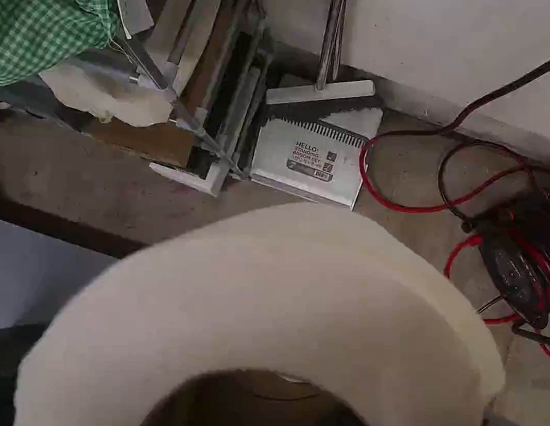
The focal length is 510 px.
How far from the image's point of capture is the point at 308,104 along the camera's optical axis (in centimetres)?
116.9

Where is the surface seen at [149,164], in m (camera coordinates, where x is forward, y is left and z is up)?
(1.333, 0.310, 0.122)

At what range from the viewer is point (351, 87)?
1115 mm

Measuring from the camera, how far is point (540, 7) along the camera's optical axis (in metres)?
0.657

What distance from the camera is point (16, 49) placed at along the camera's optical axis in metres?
0.382

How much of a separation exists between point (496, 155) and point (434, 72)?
1.394 feet

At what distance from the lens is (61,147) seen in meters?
1.352

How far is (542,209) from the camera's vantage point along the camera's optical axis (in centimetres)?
105.9

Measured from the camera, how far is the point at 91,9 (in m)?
0.394

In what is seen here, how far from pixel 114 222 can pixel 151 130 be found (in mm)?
500

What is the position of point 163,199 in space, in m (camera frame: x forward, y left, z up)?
(1.323, 0.275, 0.035)

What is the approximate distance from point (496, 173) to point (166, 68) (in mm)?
970

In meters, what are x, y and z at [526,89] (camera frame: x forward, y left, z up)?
(0.906, -0.472, 0.252)

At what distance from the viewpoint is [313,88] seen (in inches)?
44.68

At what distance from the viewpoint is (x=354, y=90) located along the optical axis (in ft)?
3.670

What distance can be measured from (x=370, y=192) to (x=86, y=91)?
769 millimetres

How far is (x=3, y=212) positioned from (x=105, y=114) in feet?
2.495
